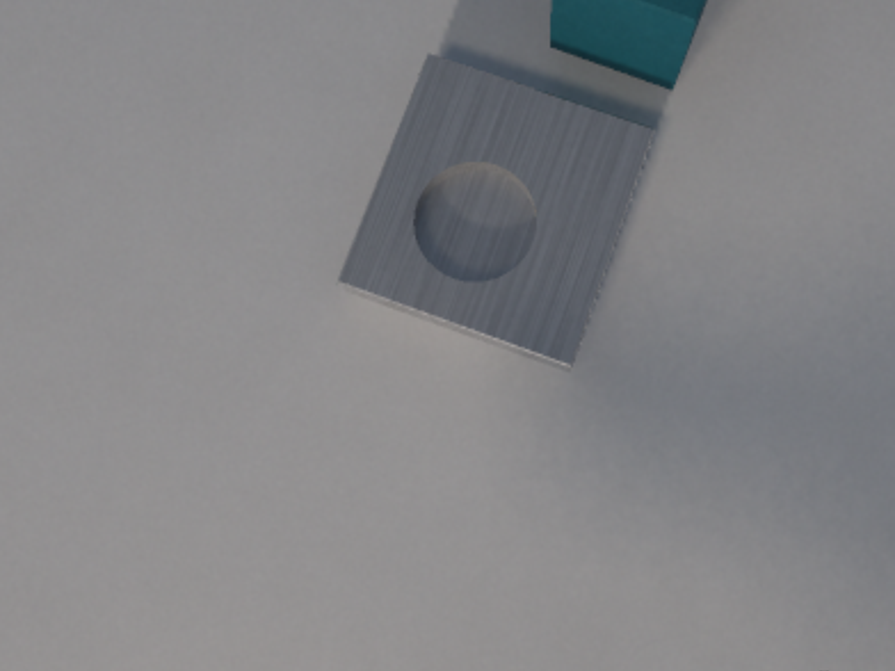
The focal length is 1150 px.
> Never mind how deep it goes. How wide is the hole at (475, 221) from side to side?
3.0 centimeters
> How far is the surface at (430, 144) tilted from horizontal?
0 degrees
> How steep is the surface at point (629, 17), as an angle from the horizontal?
90 degrees
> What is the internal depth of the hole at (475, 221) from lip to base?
0.8 centimeters
